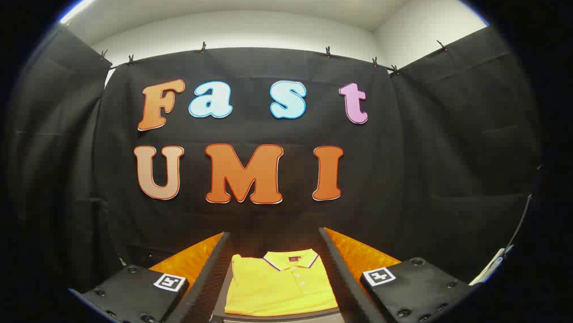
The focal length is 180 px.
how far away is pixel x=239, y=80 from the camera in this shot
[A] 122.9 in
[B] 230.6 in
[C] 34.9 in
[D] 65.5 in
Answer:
[C]
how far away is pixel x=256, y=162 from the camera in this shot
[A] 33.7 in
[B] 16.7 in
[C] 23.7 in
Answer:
[A]
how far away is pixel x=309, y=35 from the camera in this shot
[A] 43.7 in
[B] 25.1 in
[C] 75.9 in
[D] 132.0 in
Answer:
[A]
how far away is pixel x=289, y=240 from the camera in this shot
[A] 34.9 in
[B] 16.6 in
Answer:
[A]
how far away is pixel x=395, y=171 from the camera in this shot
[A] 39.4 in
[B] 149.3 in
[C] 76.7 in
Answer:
[A]
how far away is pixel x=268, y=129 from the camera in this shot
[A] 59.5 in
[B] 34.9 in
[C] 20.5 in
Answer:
[B]
